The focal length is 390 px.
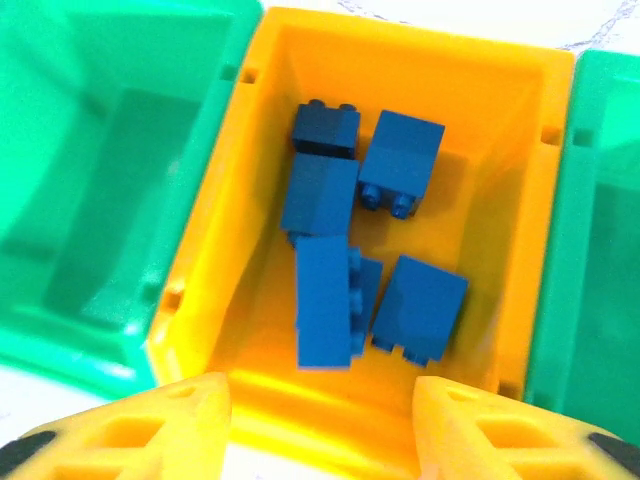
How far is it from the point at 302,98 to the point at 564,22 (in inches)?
6.53

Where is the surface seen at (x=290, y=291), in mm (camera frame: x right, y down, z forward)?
(-15, 25, 207)

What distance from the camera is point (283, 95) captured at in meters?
0.173

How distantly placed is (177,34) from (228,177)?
0.083 meters

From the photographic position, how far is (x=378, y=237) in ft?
0.689

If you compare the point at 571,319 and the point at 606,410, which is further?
the point at 606,410

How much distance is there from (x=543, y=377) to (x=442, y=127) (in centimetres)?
11.8

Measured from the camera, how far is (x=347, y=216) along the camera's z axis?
181mm

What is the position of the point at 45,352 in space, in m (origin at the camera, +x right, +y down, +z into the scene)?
(-0.121, 0.048, 0.172)

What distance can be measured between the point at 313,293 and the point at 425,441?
70 millimetres

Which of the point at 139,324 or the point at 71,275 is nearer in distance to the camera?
the point at 139,324

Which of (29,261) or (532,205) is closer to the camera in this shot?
(532,205)

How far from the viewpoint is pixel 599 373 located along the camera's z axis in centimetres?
18.7

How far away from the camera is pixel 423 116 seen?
188 mm

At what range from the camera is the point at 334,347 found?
0.459 feet

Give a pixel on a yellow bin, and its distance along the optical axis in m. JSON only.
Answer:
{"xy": [251, 150], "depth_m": 0.156}

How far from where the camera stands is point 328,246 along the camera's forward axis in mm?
147

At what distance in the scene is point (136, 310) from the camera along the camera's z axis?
13.7 cm
